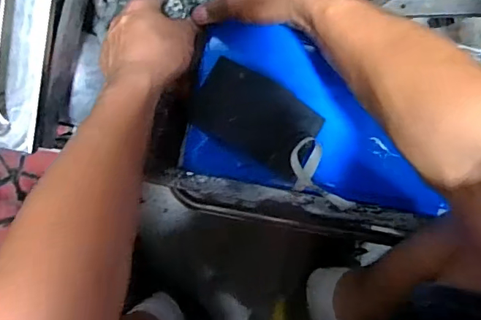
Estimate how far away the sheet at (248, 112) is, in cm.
49.8
